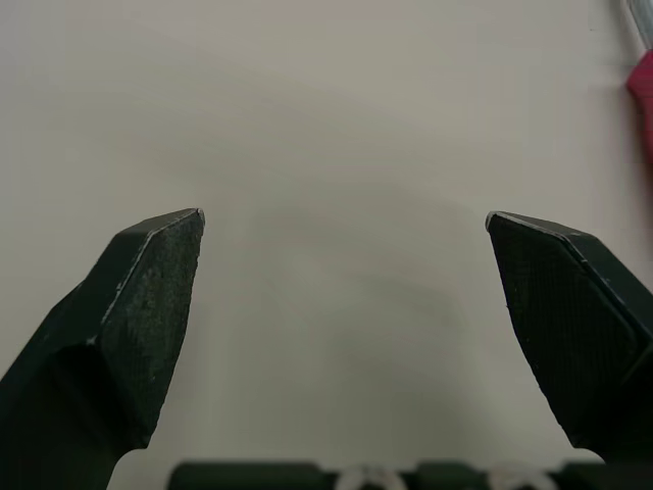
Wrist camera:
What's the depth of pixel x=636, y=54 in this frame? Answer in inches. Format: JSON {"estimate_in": 6.4}
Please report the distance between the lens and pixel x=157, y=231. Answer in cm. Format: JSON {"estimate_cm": 7.1}
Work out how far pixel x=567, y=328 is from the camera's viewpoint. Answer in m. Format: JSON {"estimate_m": 0.067}
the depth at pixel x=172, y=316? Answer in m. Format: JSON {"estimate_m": 0.076}
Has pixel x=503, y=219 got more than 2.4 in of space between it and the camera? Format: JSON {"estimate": true}
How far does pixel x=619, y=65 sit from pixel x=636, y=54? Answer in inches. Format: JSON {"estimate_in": 0.4}
